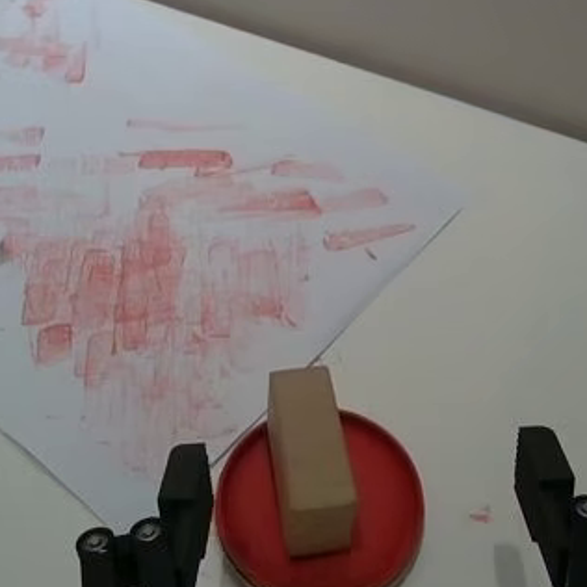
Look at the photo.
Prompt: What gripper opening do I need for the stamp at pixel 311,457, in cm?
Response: about 2.1 cm

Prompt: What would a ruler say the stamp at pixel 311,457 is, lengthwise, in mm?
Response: about 54 mm

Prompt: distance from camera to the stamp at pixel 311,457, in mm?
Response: about 203 mm

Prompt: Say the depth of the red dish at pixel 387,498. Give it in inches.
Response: about 9.1 in

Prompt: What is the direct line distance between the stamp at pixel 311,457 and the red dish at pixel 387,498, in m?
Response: about 0.042 m

